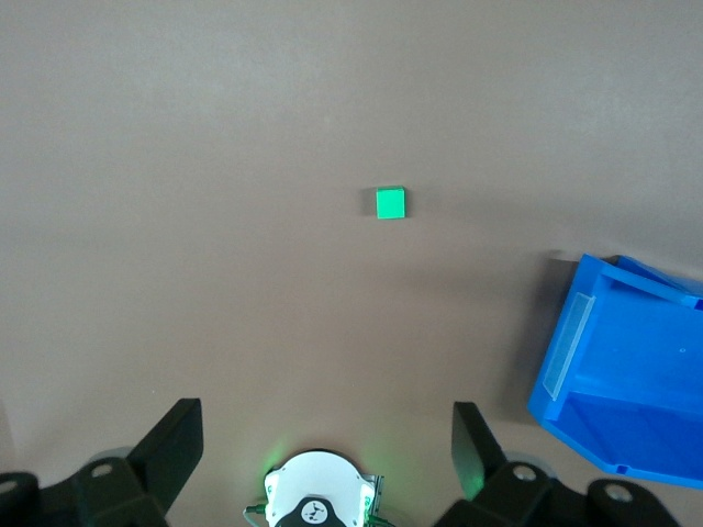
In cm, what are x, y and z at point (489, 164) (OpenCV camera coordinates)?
(17.2, -13.3, 54.3)

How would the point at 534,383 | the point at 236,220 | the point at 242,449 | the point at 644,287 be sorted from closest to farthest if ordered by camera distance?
the point at 644,287, the point at 236,220, the point at 534,383, the point at 242,449

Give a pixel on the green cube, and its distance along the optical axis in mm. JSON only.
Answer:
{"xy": [389, 203], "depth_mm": 532}

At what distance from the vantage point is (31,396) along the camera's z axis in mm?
687

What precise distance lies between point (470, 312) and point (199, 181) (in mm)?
415

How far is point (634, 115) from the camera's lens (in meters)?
0.52

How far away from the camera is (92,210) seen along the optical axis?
586 mm

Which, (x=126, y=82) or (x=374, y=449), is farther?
(x=374, y=449)

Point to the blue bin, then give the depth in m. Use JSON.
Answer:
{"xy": [626, 373], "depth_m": 0.624}

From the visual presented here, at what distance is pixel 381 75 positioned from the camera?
516 mm

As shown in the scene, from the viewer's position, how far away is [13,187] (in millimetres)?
582

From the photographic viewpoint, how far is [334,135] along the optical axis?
54.0cm

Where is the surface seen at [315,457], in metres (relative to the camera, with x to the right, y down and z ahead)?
(-0.063, 0.306, 0.687)

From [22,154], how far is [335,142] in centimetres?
42.3

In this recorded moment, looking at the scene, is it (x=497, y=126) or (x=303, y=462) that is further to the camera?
(x=303, y=462)

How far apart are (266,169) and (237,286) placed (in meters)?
0.17

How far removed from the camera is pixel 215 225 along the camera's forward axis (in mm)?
584

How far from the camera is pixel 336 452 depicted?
69.3 centimetres

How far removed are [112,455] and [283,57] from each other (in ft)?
2.23
